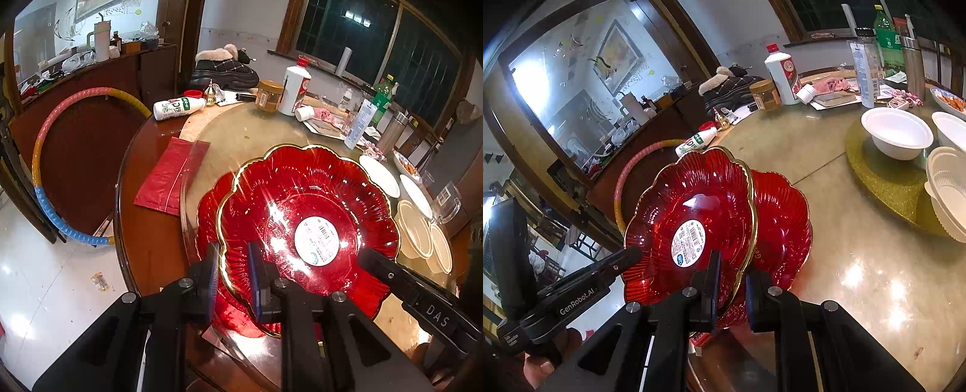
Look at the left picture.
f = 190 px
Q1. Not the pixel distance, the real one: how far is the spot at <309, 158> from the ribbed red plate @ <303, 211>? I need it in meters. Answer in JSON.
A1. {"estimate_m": 0.049}

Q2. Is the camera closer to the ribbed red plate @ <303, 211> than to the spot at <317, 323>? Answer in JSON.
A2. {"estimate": false}

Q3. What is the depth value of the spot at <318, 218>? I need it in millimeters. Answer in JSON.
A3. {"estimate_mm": 158}

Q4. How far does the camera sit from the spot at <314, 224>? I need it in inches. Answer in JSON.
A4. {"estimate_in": 6.1}

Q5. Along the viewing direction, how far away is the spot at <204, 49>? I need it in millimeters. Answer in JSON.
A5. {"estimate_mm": 1456}

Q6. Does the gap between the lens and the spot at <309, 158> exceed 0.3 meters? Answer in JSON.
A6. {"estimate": false}

